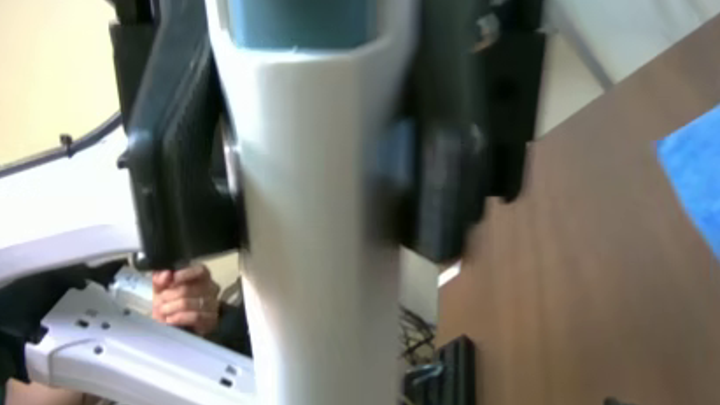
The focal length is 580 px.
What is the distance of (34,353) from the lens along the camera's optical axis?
0.366m

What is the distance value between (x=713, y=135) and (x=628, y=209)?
111 millimetres

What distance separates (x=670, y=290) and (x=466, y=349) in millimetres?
213

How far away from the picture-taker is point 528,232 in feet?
2.322

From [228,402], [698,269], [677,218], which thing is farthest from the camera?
[677,218]

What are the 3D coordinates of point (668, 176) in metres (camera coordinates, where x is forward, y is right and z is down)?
(0.586, 0.319, -0.027)

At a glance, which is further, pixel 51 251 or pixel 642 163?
pixel 642 163

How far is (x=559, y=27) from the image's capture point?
4.329 feet

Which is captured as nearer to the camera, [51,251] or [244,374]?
[51,251]

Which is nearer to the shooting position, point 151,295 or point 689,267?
point 151,295

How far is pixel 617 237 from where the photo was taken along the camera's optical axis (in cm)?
57.7

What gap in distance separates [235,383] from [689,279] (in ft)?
1.233

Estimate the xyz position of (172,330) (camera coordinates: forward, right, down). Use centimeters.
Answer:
(40.0, -13.1, 9.0)

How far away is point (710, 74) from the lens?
0.661 metres

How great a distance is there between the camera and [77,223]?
0.312 m

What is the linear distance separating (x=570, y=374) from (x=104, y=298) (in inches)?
15.10

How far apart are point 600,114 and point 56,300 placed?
2.279 ft

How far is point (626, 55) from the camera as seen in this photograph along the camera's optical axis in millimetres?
1331

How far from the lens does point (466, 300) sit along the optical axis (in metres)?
0.701

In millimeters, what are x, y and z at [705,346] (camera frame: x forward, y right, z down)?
(415, 258, 107)

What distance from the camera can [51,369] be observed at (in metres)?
0.373

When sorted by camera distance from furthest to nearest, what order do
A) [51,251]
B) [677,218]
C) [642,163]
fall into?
[642,163]
[677,218]
[51,251]

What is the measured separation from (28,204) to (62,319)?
99mm
